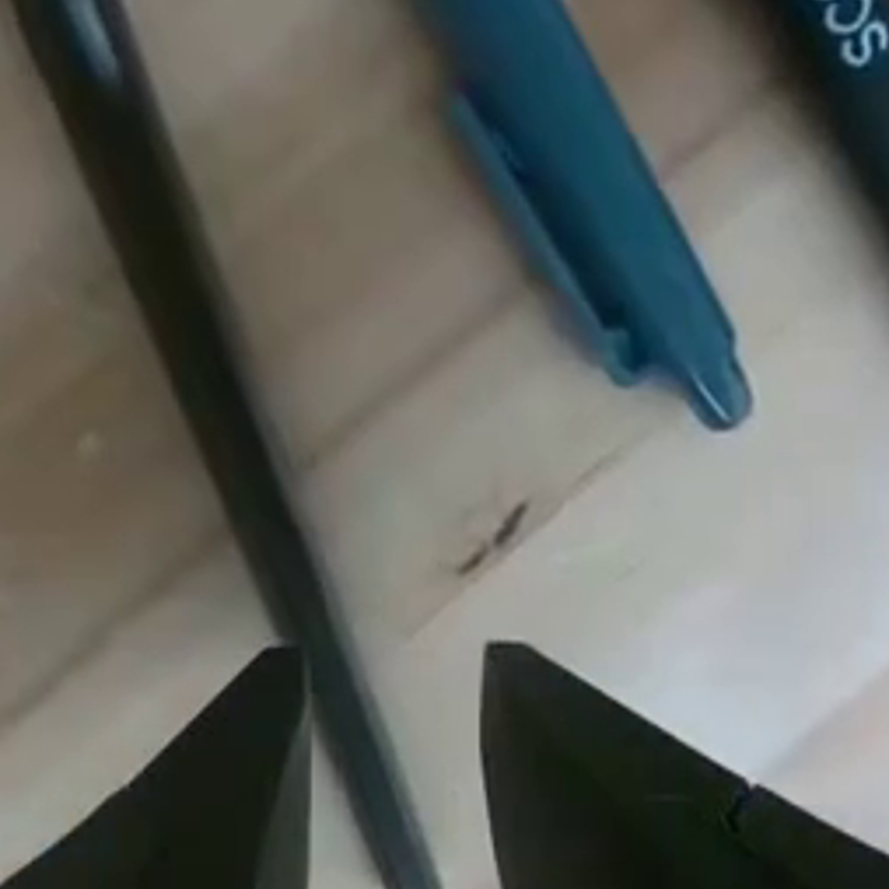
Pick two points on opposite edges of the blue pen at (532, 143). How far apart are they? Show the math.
Physical size ≈ 1.3 cm
Edge pixels: (482, 171), (614, 100)
Apparent size = √((614 - 482)² + (171 - 100)²) = 150 px
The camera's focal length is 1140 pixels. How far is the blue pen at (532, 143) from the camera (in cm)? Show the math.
Depth = focal length · physical size / apparent size = 1140 · 1.3 / 150 = 9.9 cm
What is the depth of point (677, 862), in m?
0.065
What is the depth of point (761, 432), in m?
0.135
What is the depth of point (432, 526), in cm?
12.3
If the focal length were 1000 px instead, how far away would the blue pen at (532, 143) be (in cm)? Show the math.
Depth = focal length · physical size / apparent size = 1000 · 1.3 / 150 = 8.7 cm
